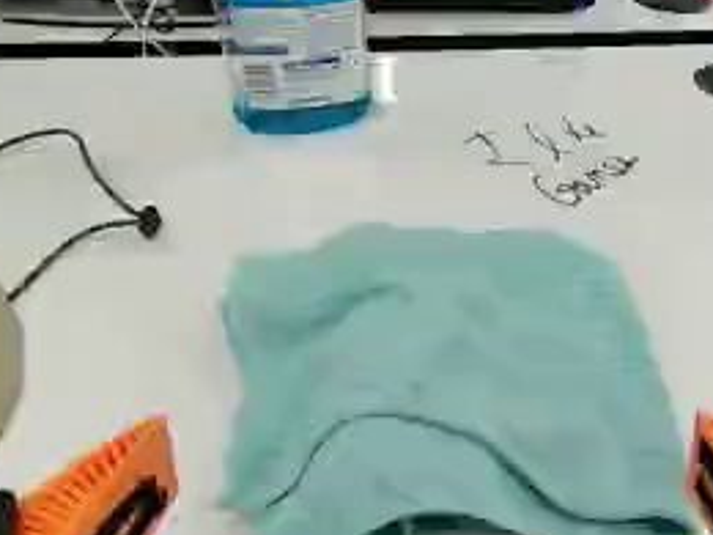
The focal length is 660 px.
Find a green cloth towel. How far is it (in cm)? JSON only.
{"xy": [437, 374], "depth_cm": 26.4}
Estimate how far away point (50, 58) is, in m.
0.589
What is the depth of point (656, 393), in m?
0.294
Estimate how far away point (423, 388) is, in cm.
25.6
